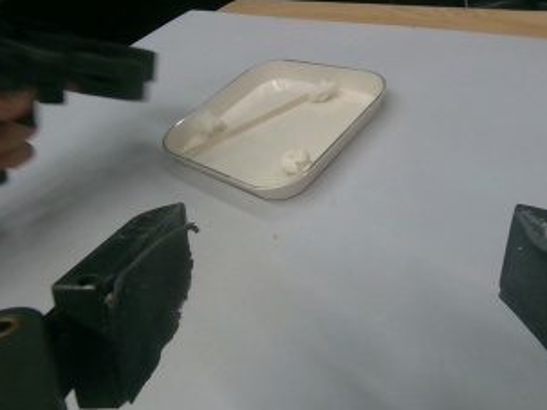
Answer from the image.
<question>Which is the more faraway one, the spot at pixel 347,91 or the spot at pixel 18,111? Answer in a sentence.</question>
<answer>I'd go with the spot at pixel 347,91.</answer>
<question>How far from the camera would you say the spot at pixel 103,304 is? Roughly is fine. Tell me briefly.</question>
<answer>About 64 millimeters from the camera.</answer>
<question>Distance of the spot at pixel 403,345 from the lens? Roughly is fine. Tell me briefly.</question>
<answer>About 180 millimeters.</answer>
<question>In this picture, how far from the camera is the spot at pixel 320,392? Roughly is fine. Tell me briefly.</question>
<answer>178 millimeters, roughly.</answer>
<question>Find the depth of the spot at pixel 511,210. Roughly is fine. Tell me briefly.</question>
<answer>Looks like 212 millimeters.</answer>
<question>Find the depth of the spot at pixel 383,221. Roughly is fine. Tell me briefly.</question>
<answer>Approximately 234 millimeters.</answer>
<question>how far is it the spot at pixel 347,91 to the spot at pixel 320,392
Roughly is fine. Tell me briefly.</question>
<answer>Roughly 252 millimeters.</answer>
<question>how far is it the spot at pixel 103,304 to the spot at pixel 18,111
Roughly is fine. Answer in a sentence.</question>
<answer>It comes to 250 millimeters.</answer>
